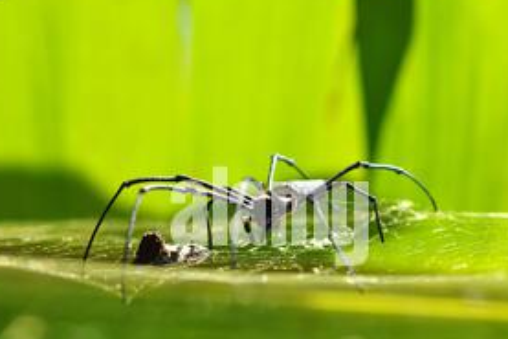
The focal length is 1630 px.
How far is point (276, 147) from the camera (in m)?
0.468
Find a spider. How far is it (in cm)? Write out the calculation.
Location: (255, 202)
Endpoints: (101, 213), (424, 187)
Size in the image = sqrt((424 - 101)^2 + (213 - 187)^2) = 324 px
Physical size: about 8.0 cm
Distance from the camera = focal length * physical size / size in the image = 1630 * 8.0 / 324 = 40.2 cm
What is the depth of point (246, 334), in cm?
25.1
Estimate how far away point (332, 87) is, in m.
0.464
